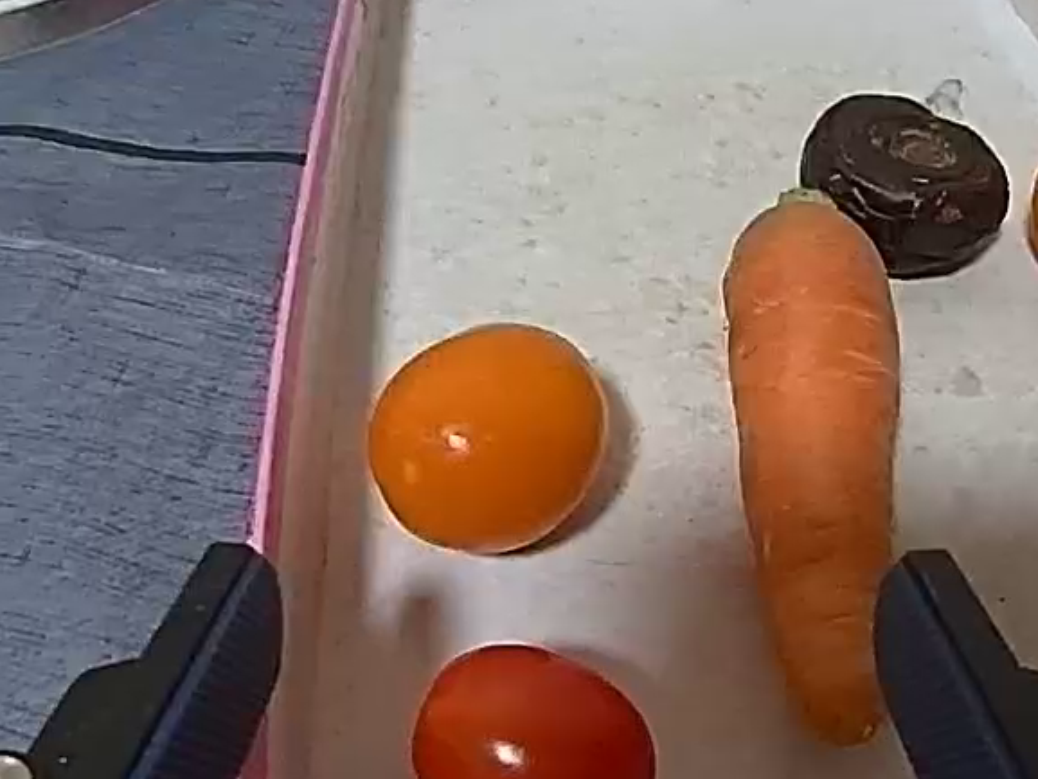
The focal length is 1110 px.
> Which way in the image would the red tomato at (529,747) need to slide to cover the carrot, left or right?
right
> If one arm comes in from the left edge of the photo and another from the right, which arm is nearer to the carrot, right or left?
right
